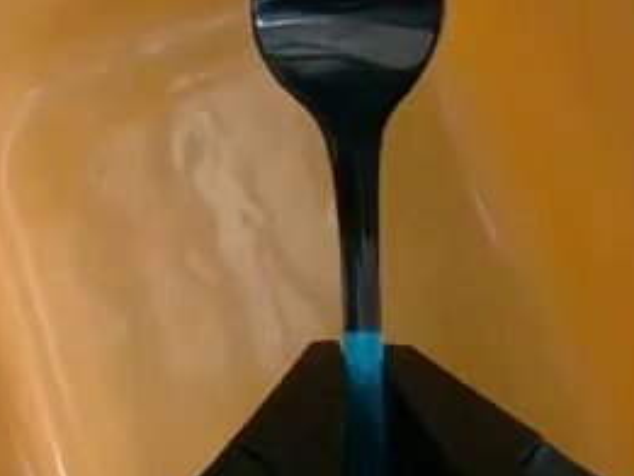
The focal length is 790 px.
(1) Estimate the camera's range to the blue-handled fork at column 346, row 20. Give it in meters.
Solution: Around 0.098 m.
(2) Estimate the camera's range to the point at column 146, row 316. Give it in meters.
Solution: Around 0.179 m.
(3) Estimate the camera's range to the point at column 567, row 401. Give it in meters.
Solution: Around 0.167 m.
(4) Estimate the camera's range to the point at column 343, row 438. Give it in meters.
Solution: Around 0.076 m.
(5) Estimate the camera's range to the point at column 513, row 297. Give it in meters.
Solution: Around 0.170 m.
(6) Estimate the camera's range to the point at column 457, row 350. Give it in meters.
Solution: Around 0.171 m.
